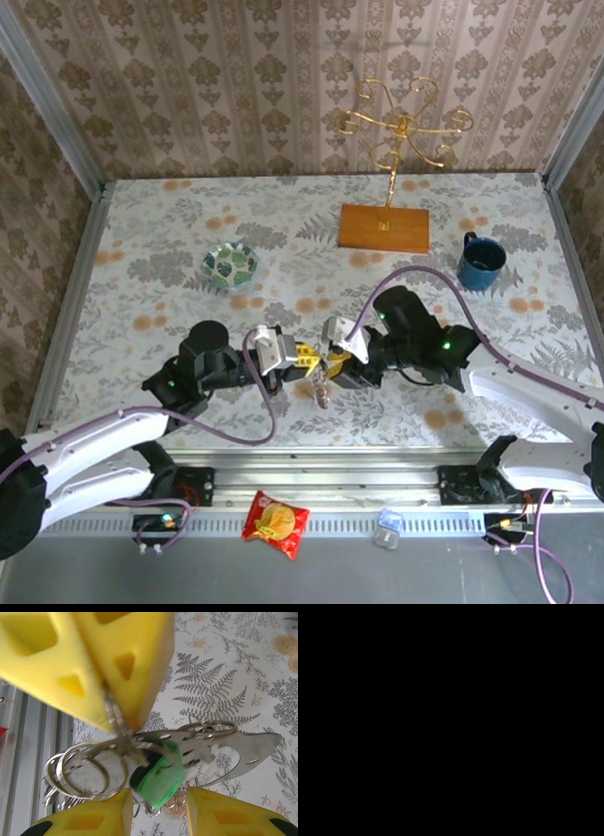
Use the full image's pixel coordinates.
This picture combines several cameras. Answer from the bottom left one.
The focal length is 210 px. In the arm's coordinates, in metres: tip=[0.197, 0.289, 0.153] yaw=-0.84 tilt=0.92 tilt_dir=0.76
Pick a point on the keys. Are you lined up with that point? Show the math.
Keys: pixel (158, 777)
Spot straight below the gripper: (159, 798)
Offset right in the image ≈ 0.000 m
Offset up in the image ≈ 0.008 m
Image right, in the arm's axes = (cos(yaw), sin(yaw)) = (cos(-0.84), sin(-0.84)) = (0.667, -0.745)
Image up, in the arm's axes = (-sin(yaw), cos(yaw)) = (0.745, 0.667)
Move = offset right × image right + offset up × image up = 0.000 × (0.667, -0.745) + 0.008 × (0.745, 0.667) = (0.006, 0.005) m
Target = tip + move = (0.197, 0.289) + (0.006, 0.005) = (0.203, 0.294) m
Length of the move = √(0.006² + 0.005²) = 0.008 m
Lined up (within 0.02 m)? 0.008 < 0.02, so yes
